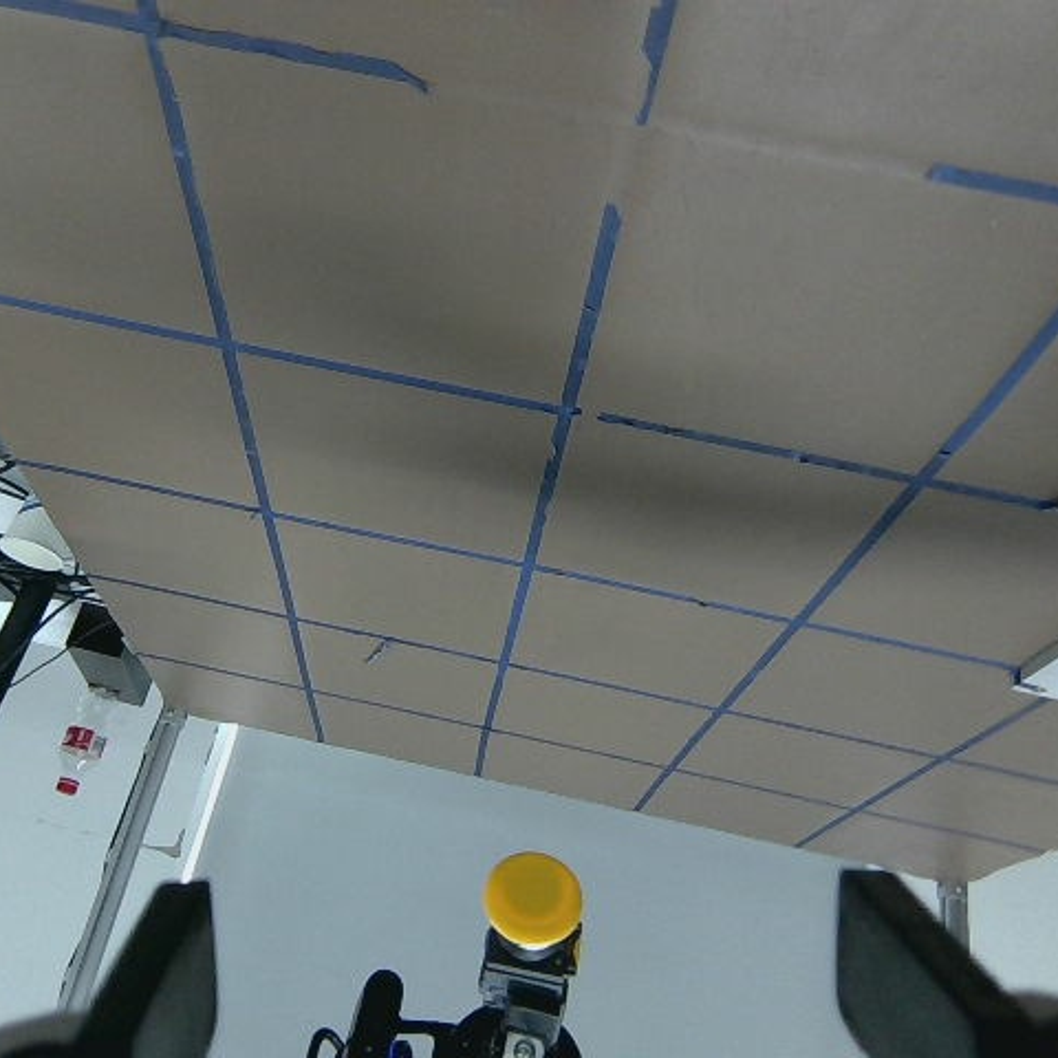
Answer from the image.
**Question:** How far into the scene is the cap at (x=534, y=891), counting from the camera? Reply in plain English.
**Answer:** Around 49.0 cm.

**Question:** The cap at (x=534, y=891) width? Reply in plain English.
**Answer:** About 4.5 cm across.

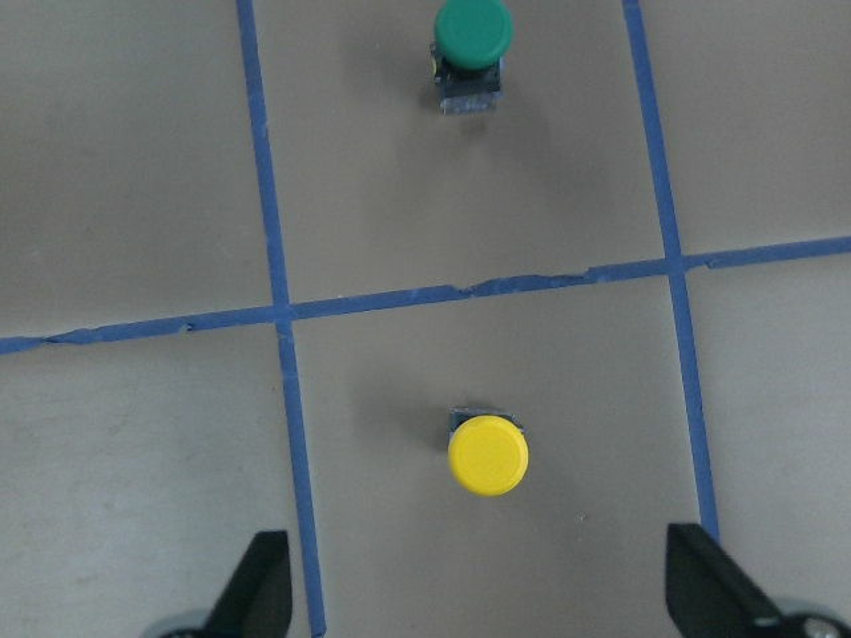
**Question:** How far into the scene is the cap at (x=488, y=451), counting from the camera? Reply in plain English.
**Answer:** Around 29.7 cm.

